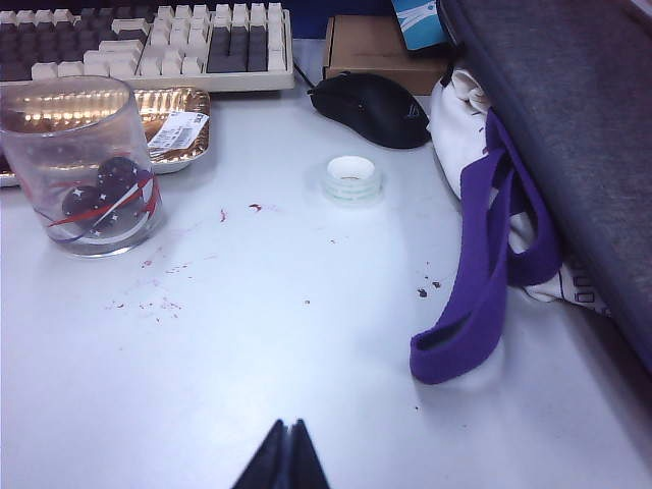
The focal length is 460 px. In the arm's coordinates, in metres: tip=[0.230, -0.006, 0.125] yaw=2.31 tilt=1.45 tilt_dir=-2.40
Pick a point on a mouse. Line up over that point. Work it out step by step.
Mouse: pixel (372, 107)
Spot straight below the gripper: below the image
Gap right in the image ~ 0.037 m
Gap up in the image ~ 0.344 m
Image right, in the arm's axes = (cos(yaw), sin(yaw)) = (cos(2.31), sin(2.31)) = (-0.674, 0.739)
Image up, in the arm's axes = (-sin(yaw), cos(yaw)) = (-0.739, -0.674)
Move = gap right * image right + gap up * image up = 0.037 * (-0.674, 0.739) + 0.344 * (-0.739, -0.674) = (-0.279, -0.205) m
Target = tip + move = (0.230, -0.006) + (-0.279, -0.205) = (-0.049, -0.211) m
Length of the move = sqrt((-0.279)**2 + (-0.205)**2) = 0.346 m
Lined up already (within 0.02 m)? 0.346 >= 0.02, so no
